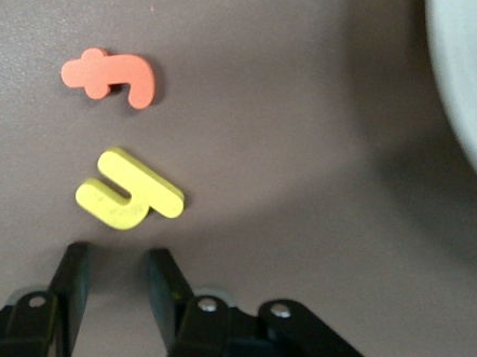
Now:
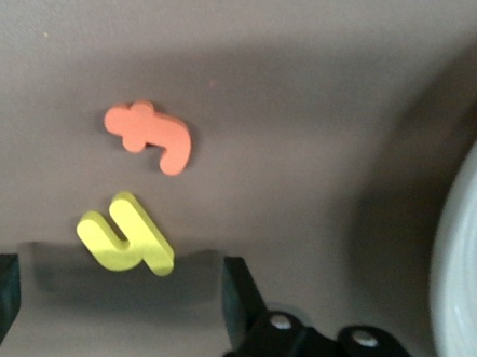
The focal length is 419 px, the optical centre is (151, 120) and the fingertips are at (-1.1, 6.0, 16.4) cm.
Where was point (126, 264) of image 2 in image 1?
[136, 217]
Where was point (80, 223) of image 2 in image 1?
[77, 191]
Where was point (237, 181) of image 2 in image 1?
[214, 94]
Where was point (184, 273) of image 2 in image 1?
[200, 209]
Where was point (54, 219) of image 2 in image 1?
[57, 199]
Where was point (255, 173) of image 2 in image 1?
[228, 79]
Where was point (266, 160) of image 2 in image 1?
[233, 63]
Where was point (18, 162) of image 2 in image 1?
[4, 154]
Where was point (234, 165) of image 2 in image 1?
[204, 79]
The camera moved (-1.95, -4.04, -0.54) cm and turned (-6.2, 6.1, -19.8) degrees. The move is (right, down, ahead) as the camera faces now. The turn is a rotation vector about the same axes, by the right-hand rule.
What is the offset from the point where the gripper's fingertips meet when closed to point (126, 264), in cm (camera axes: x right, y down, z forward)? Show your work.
Same point in image 1: (136, 217)
Lens distortion: small
With the camera's turn undone = (136, 217) rotated by (6.2, -6.1, 19.8) degrees = (68, 154)
Parallax in y = 154 − 264 = -110 px
Pixels from centre = 154 − 120 = 34 px
Depth = (focal length × move down − pixels from centre × move ahead) ÷ parallax = (419 × (-4.04) − 34 × (-0.54)) ÷ (-110) = (-1692.76 − (-18.36)) ÷ (-110) = -1674.4 ÷ (-110) = 15.2 cm
Right of the camera = (x − centre x) × depth ÷ focal length = (126 − 151) × 15.2 ÷ 419 = -0.9 cm
Down from the camera = (y − centre y) × depth ÷ focal length = (264 − 120) × 15.2 ÷ 419 = 5.2 cm
Offset = (right, down, depth) − fingertips = (-0.9, 5.2, 15.2) − (-1.1, 6.0, 16.4) = (0.2, -0.8, -1.2) cm
Between the fingers? yes
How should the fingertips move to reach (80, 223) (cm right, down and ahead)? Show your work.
Same point in image 1: (77, 191)
Lens distortion: small
With the camera's turn undone = (77, 191) rotated by (6.2, -6.1, 19.8) degrees = (19, 110)
Parallax in y = 110 − 223 = -113 px
Pixels from centre = 110 − 120 = -10 px
Depth = (focal length × move down − pixels from centre × move ahead) ÷ parallax = (419 × (-4.04) − (-10) × (-0.54)) ÷ (-113) = (-1692.76 − 5.4) ÷ (-113) = -1698.16 ÷ (-113) = 15.0 cm
Right of the camera = (x − centre x) × depth ÷ focal length = (80 − 151) × 15.0 ÷ 419 = -2.5 cm
Down from the camera = (y − centre y) × depth ÷ focal length = (223 − 120) × 15.0 ÷ 419 = 3.7 cm
Offset = (right, down, depth) − fingertips = (-2.5, 3.7, 15.0) − (-1.1, 6.0, 16.4) = (-1.4, -2.3, -1.4) cm
Between the fingers? no
